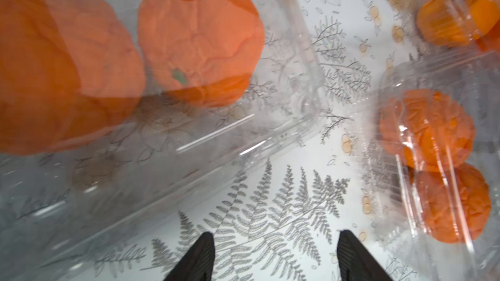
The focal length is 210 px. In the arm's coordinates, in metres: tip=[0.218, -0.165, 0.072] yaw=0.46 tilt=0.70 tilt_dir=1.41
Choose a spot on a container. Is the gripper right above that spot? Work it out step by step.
Container: at (83, 191)
Where the gripper would land: (238, 205)
Error right in the picture ~ -0.086 m
Error up in the picture ~ 0.017 m
Picture right, in the arm's axes = (cos(yaw), sin(yaw)) = (cos(0.46), sin(0.46)) = (0.896, 0.444)
Picture up, in the arm's axes = (-sin(yaw), cos(yaw)) = (-0.444, 0.896)
Move = error right * picture right + error up * picture up = -0.086 * (0.896, 0.444) + 0.017 * (-0.444, 0.896) = (-0.085, -0.023) m
New position = tip + move = (0.218, -0.165) + (-0.085, -0.023) = (0.133, -0.188) m
Distance to move = sqrt((-0.085)**2 + (-0.023)**2) = 0.088 m
Lined up (within 0.02 m)? 0.088 >= 0.02, so no
